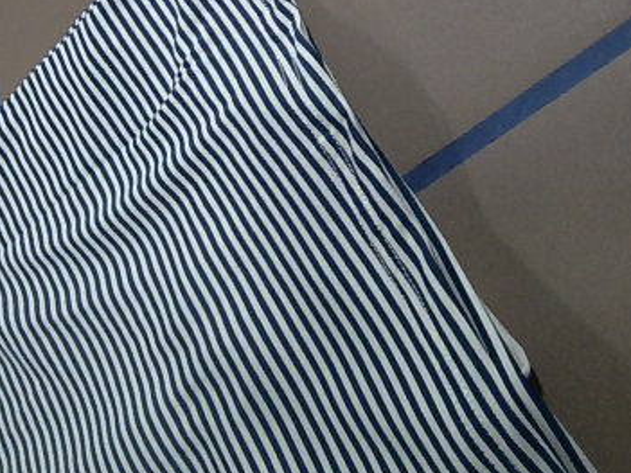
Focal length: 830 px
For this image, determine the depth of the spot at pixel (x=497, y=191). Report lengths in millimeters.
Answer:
It's about 319 mm away.
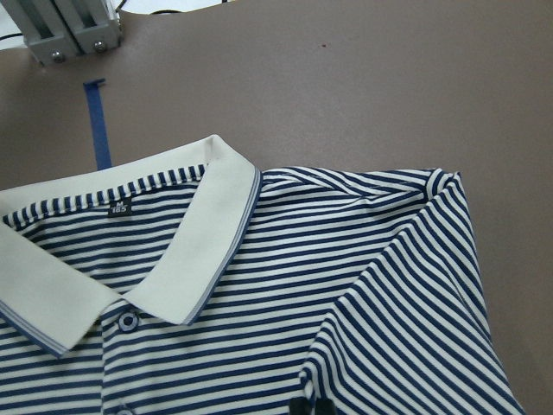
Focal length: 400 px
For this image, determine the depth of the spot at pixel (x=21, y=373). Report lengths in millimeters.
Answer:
It's about 220 mm away.
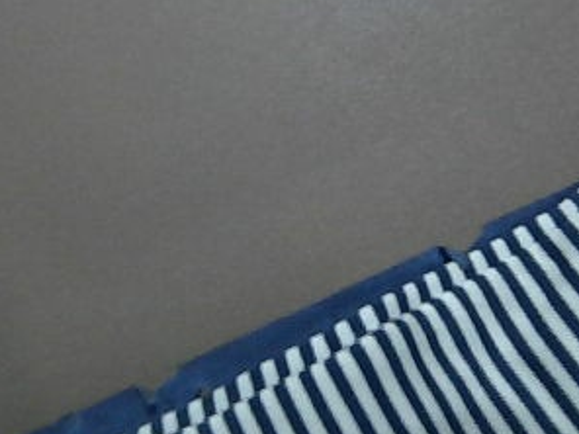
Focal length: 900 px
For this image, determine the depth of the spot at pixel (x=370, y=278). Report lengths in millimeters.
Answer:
It's about 224 mm away.
